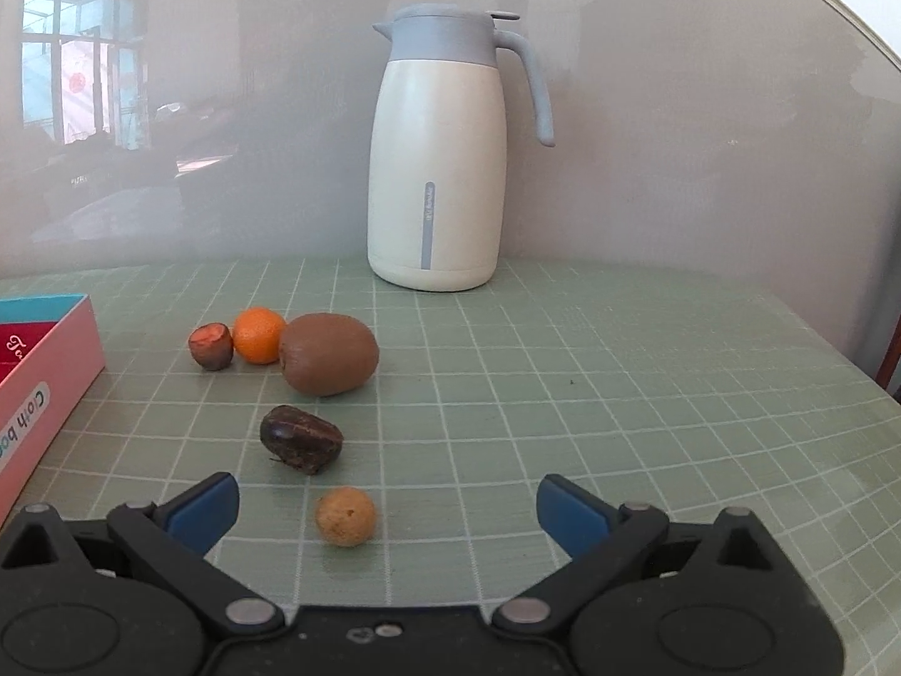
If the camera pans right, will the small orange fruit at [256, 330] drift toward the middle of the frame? no
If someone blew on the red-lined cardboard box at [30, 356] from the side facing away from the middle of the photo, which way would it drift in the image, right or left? right
